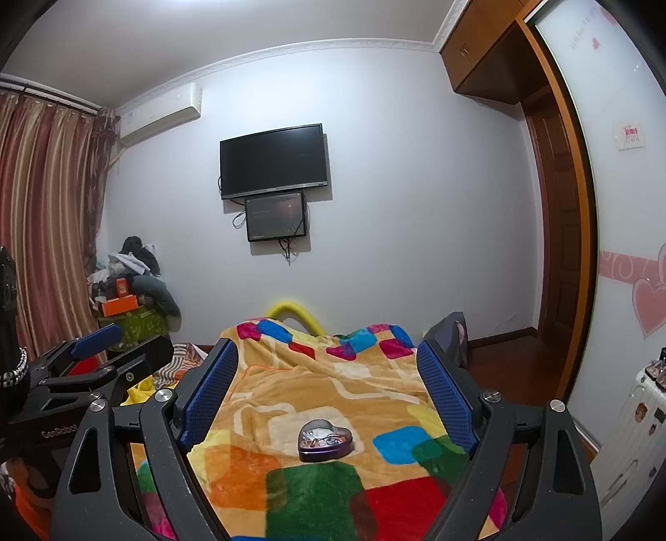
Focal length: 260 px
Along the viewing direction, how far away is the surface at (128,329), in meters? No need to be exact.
1.36 meters
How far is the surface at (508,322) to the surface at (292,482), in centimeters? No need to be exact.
210 centimeters
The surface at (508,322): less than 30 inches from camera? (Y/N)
N
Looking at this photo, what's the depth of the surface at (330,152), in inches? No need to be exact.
62 inches
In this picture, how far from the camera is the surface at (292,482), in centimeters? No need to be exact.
31 centimeters
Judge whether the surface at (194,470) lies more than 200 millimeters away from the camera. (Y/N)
Y
